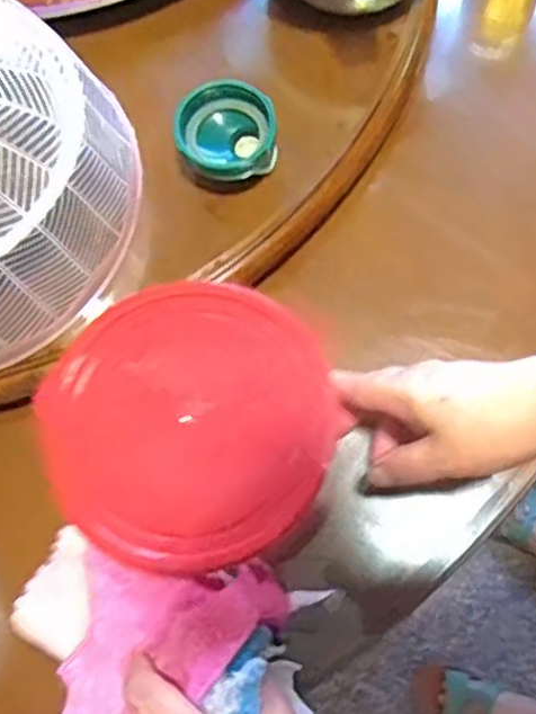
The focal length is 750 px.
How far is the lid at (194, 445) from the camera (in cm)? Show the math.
Opposite edges: (38, 422), (353, 422)
Real span ≈ 17.1 cm
Span in the image = 353 - 38 = 315 px
Distance = focal length × real span / span in the image = 750 × 17.1 / 315 = 40.7 cm
